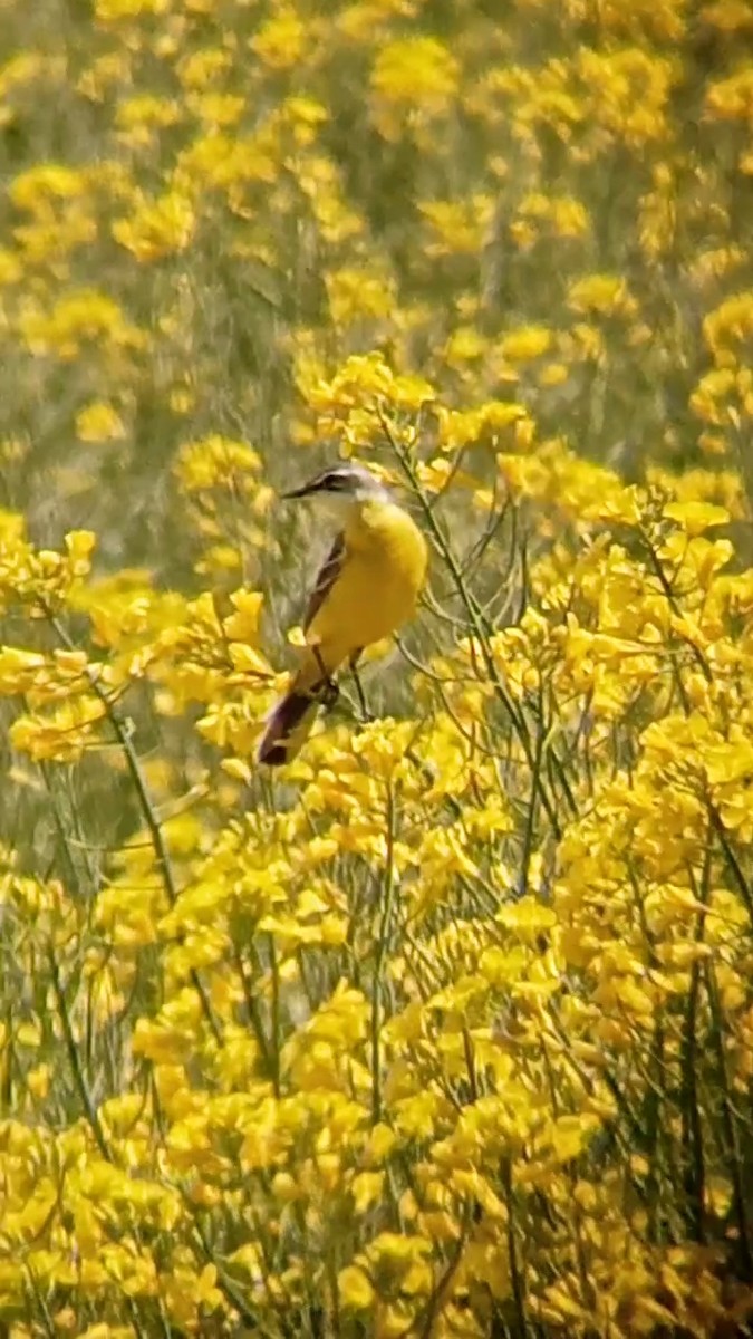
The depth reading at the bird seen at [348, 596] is 1.42 m.
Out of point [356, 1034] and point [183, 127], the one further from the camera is point [183, 127].
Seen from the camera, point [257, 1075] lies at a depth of 1.24 m.
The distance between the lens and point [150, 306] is 1.67 m.
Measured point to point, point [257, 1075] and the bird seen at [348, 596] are 0.25 m apart.
